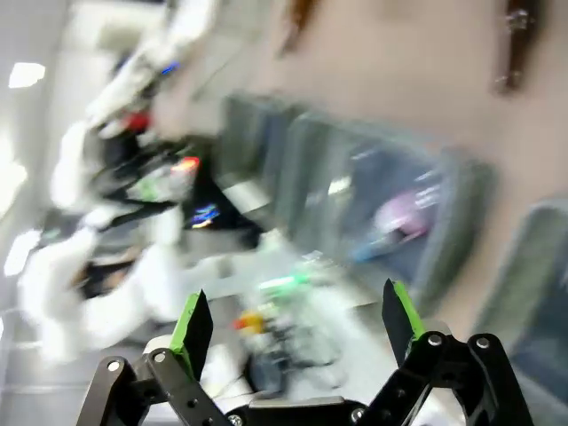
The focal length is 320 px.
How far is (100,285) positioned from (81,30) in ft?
13.441

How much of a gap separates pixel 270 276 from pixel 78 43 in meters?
4.972

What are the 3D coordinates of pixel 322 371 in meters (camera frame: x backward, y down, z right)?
(-0.787, 0.402, 0.100)

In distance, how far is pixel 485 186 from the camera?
32.3 cm

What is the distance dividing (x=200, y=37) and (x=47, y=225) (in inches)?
173.35

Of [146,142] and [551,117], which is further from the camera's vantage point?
[146,142]

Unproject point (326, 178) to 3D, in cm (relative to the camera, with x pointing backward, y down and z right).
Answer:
(-54.3, -6.9, 7.1)

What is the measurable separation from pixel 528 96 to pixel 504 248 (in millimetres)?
180

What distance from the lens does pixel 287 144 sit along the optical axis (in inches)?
21.98

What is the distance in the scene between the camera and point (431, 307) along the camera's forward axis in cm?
37.9

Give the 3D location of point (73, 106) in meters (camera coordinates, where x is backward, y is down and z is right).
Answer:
(-4.072, -1.763, -3.311)

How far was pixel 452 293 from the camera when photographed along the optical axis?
371mm

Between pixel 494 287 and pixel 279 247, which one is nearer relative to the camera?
pixel 494 287

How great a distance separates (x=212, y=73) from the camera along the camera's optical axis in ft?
6.019

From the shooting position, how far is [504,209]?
1.019ft

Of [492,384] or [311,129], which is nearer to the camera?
[492,384]

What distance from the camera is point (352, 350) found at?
0.700m

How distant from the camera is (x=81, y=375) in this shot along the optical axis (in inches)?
96.48

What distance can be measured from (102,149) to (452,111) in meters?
0.562

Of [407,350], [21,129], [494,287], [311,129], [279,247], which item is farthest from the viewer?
[21,129]

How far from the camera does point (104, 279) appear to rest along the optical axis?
6.365 feet

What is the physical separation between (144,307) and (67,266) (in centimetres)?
22.7

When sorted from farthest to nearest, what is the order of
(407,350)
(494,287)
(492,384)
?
1. (494,287)
2. (407,350)
3. (492,384)
